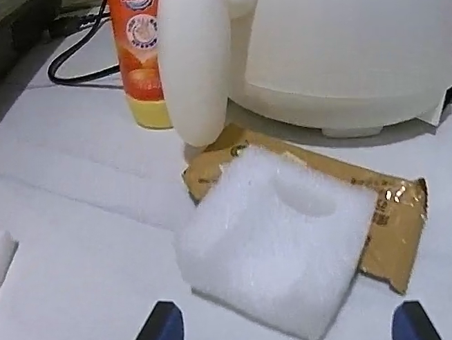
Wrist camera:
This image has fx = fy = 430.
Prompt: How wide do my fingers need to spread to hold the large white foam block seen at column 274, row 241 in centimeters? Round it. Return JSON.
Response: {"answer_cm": 6}

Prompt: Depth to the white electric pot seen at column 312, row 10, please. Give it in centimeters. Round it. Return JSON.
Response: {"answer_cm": 19}

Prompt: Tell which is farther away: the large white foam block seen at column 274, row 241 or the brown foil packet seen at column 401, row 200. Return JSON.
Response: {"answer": "brown foil packet"}

